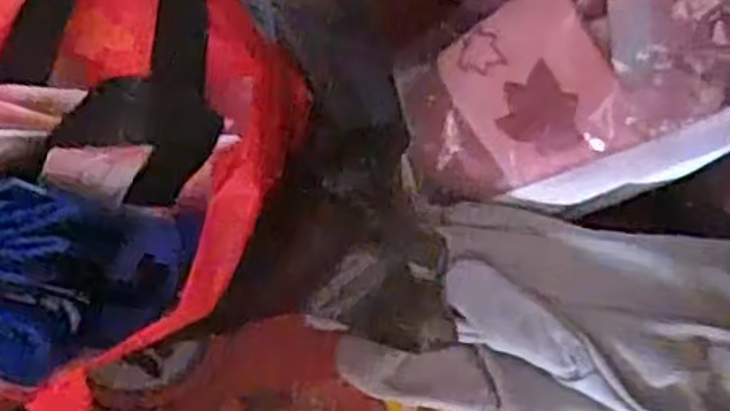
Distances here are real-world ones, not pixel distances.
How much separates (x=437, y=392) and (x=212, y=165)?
191mm

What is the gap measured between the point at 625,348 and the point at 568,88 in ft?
0.516

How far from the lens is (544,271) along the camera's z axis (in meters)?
0.576

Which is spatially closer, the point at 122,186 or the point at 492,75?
the point at 122,186

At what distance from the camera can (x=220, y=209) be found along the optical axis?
47.5cm

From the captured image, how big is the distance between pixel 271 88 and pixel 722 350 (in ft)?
1.028

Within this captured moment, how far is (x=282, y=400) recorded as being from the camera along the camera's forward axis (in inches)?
25.14

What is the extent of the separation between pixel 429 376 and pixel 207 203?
171 millimetres

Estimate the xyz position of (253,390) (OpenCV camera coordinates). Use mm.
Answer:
(-73, 121, 640)

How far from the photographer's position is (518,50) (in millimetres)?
561

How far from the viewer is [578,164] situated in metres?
0.565

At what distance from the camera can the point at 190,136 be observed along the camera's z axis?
0.469 metres

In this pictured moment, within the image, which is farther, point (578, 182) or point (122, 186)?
point (578, 182)

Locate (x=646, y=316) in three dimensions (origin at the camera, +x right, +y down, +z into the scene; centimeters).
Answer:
(16.9, 6.7, 57.0)

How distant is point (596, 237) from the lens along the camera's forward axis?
1.939ft

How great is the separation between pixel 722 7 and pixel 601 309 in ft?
0.622

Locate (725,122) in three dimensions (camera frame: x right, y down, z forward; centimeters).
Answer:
(20.1, -4.6, 52.1)

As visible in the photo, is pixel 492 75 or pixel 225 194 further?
pixel 492 75

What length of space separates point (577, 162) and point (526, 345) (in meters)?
0.112

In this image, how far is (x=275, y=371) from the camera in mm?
641

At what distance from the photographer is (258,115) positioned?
1.564ft
